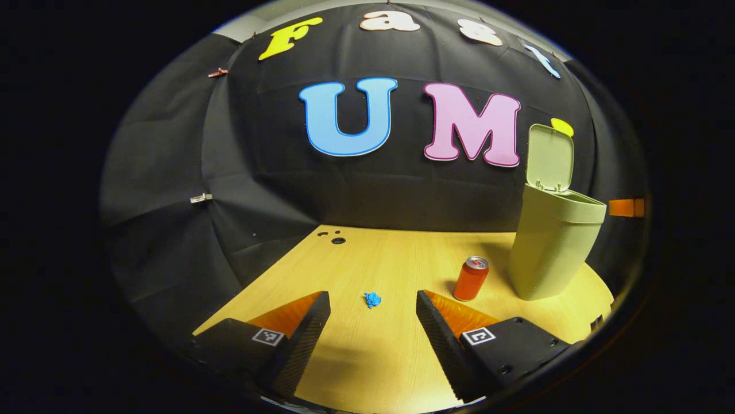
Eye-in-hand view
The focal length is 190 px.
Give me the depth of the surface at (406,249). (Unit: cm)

about 61.7 centimetres

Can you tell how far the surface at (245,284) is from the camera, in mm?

about 668 millimetres

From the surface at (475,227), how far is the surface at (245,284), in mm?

about 1062 millimetres

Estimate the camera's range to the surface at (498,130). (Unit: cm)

about 45.7 centimetres

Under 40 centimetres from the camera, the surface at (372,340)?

yes

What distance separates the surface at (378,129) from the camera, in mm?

about 548 millimetres

